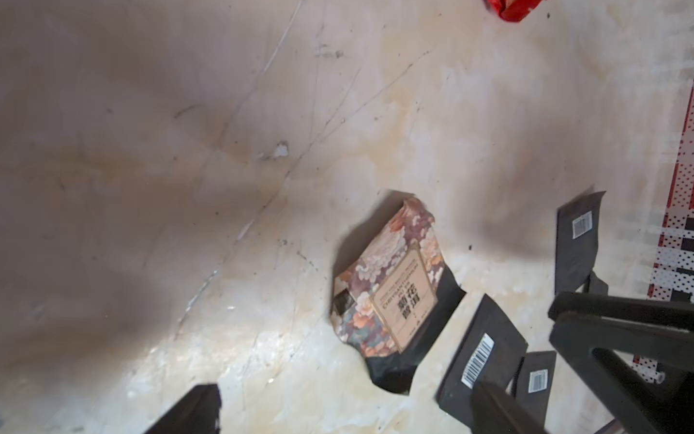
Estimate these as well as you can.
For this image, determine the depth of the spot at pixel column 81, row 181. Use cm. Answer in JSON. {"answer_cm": 9.6}
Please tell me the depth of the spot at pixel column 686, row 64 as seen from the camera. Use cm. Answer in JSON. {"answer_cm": 45.3}
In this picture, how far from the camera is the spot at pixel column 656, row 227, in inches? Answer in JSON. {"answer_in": 18.5}
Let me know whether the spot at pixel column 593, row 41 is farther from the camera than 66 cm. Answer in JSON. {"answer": false}
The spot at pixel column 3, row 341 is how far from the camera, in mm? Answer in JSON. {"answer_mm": 91}
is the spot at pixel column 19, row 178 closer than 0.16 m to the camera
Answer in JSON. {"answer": true}
